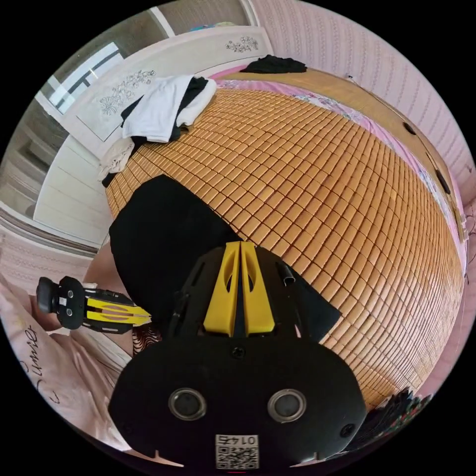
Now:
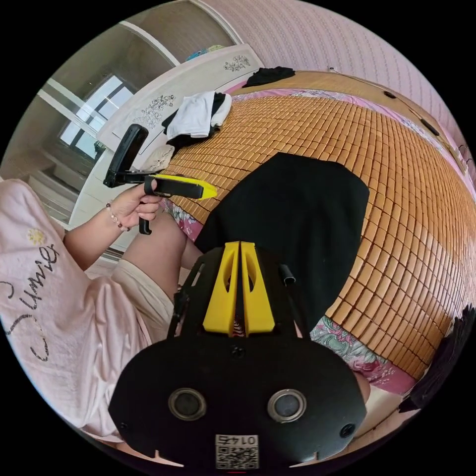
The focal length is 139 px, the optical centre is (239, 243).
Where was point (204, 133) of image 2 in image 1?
[163, 137]
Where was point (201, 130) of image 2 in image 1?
[160, 133]
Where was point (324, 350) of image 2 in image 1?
on the gripper
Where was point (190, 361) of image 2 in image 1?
on the gripper
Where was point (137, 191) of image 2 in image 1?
moved
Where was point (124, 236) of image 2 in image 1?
[86, 229]
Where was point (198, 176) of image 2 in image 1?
hidden
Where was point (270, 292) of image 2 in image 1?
on the gripper
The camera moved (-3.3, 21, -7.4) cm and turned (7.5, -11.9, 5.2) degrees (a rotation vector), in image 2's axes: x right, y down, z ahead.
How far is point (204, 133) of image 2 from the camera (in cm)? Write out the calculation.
Same point in image 1: (163, 137)
Lens distortion: too large to triangulate
Depth by eye: about 47.3 cm
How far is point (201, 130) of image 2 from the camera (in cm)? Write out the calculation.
Same point in image 1: (160, 133)
Lens distortion: too large to triangulate
Depth by eye: about 46.7 cm
